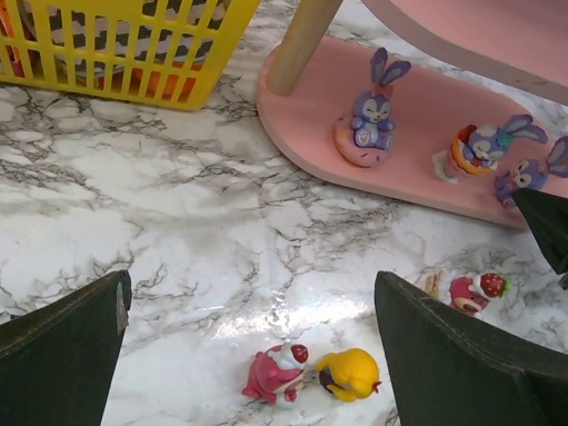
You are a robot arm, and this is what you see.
Do you know how wide the pink toy seen at 275,379 is?
3.9 centimeters
nearer the camera? the pink toy seen at 275,379 or the purple toy seen at 531,172
The pink toy
Let me check the distance from the purple toy seen at 531,172 to the pink toy seen at 275,379.
33.8 centimeters
